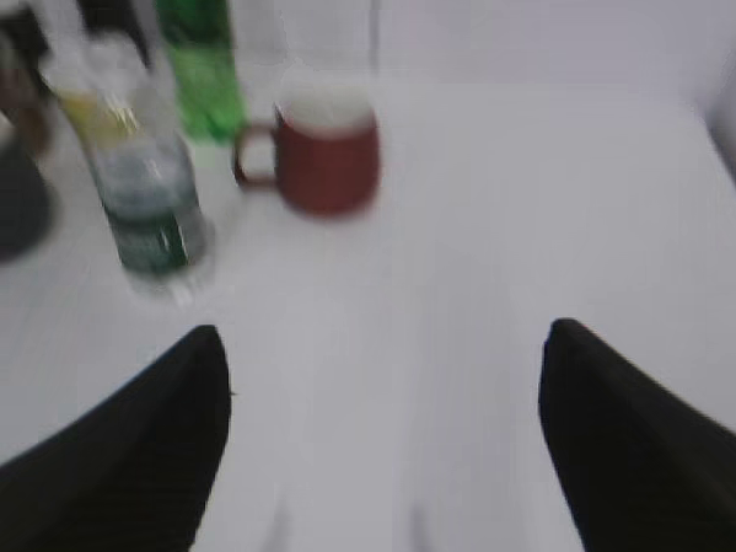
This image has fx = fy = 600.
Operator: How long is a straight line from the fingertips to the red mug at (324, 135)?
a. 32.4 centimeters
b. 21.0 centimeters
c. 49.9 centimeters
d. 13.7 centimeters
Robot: a. 32.4 centimeters
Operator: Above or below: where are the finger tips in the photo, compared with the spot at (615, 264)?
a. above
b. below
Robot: b. below
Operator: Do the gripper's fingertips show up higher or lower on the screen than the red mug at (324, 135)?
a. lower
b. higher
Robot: a. lower
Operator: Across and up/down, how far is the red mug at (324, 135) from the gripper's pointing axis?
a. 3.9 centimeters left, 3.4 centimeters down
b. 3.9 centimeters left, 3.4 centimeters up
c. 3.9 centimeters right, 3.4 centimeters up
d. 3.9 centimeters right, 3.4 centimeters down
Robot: a. 3.9 centimeters left, 3.4 centimeters down
